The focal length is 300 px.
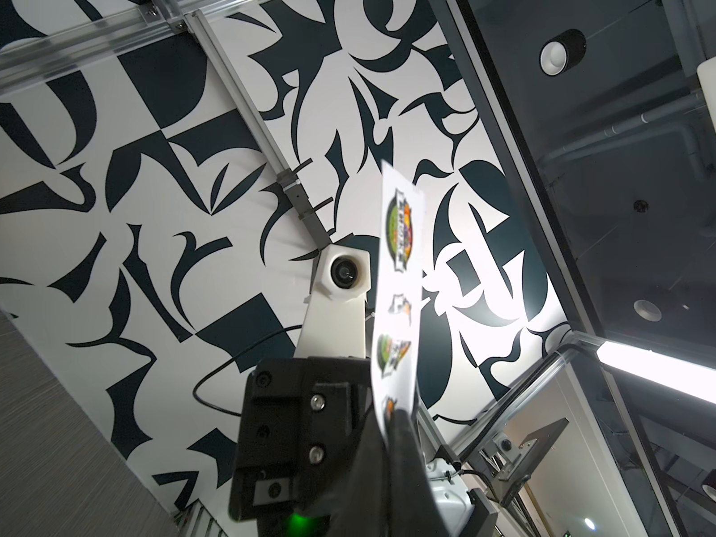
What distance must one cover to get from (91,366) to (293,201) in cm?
44.0

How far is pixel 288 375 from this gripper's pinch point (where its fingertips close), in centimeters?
7.5

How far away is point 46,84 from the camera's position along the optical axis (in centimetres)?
53.2

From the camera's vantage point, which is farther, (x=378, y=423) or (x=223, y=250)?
(x=223, y=250)

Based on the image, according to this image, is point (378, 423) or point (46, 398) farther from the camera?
point (46, 398)

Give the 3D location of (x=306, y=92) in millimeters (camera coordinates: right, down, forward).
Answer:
(-102, -336, 611)

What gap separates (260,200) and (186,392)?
370 mm

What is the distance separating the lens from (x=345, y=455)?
77 mm

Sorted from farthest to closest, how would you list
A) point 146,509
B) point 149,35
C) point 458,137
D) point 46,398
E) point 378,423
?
point 458,137, point 149,35, point 146,509, point 46,398, point 378,423

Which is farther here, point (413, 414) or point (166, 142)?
point (166, 142)

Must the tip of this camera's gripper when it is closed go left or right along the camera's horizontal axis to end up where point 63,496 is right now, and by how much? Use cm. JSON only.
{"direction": "left", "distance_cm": 37.2}

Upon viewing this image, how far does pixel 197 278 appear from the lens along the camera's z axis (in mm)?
595

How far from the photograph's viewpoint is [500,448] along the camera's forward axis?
2.275 feet

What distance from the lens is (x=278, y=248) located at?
62.3 cm

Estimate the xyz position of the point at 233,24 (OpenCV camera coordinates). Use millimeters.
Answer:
(-236, -436, 579)

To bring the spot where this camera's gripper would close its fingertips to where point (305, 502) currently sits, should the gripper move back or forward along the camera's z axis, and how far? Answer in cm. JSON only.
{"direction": "forward", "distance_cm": 3.2}

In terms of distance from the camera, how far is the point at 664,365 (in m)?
0.550

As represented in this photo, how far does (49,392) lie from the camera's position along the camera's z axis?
0.473m

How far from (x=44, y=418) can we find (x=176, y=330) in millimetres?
187

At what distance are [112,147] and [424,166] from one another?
0.592 m

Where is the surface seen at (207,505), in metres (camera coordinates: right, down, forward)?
(-0.289, 0.429, 0.624)

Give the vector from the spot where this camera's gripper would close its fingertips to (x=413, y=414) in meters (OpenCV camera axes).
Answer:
(0.010, -0.002, 0.002)

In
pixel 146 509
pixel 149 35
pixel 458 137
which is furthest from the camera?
pixel 458 137

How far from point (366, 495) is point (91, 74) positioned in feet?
2.464

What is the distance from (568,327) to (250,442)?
34.67 inches

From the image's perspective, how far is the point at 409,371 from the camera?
3.57 inches

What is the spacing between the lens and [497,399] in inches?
28.93
